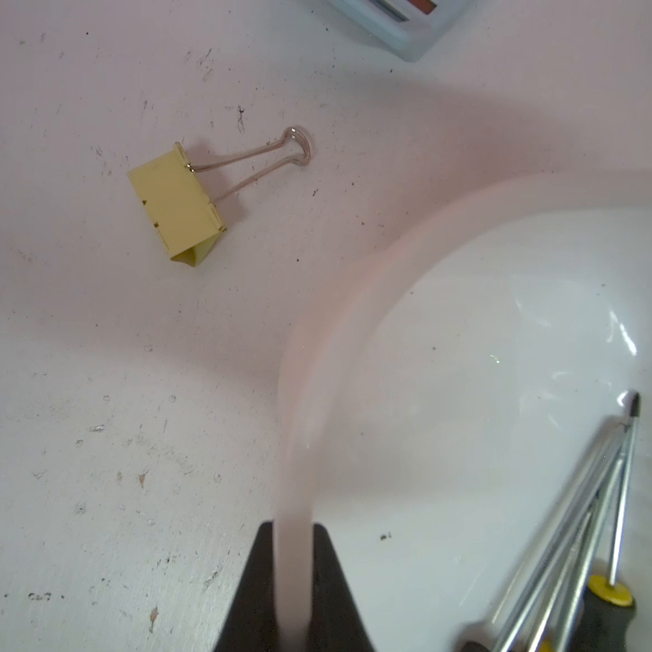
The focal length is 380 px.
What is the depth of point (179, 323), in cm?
20.9
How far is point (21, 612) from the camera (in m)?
0.19
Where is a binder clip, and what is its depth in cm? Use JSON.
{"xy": [183, 212], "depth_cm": 19.3}
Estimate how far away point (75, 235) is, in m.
0.22
